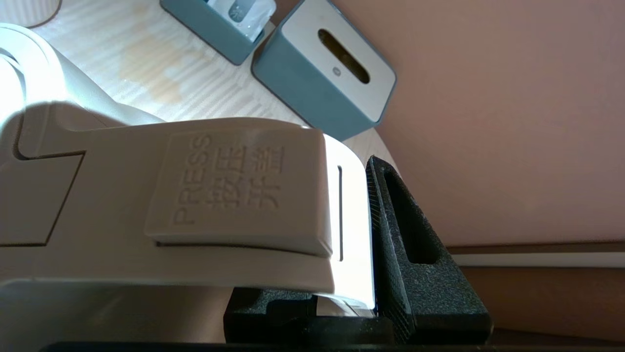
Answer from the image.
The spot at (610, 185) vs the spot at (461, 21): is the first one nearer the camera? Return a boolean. false
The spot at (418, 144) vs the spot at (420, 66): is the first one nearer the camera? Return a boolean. false
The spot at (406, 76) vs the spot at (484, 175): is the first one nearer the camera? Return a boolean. true
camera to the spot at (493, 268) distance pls roughly 750 mm
